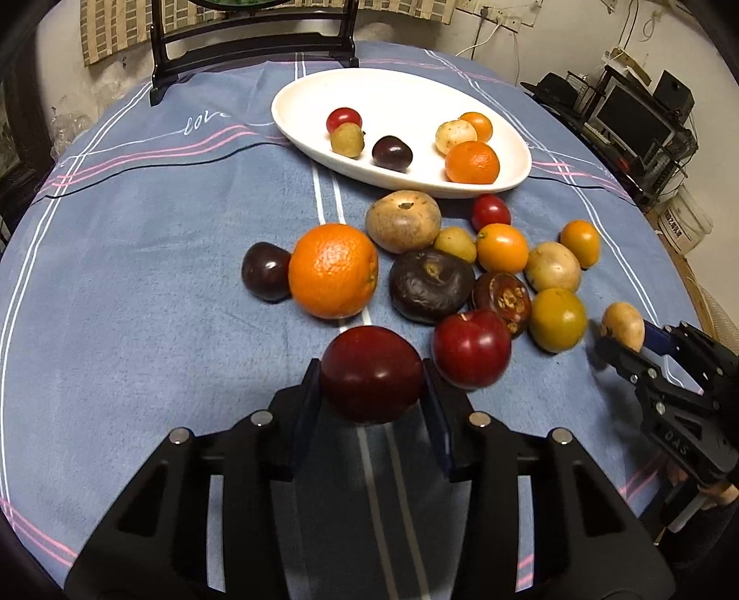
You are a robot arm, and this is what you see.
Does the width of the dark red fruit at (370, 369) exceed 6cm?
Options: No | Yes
No
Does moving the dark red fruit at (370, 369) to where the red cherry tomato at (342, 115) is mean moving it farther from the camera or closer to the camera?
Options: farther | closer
farther
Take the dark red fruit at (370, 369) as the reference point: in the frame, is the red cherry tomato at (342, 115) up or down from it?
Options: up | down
up
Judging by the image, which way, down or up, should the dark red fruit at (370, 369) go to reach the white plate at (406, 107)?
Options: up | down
up
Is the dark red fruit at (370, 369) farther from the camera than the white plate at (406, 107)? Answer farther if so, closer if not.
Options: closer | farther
closer
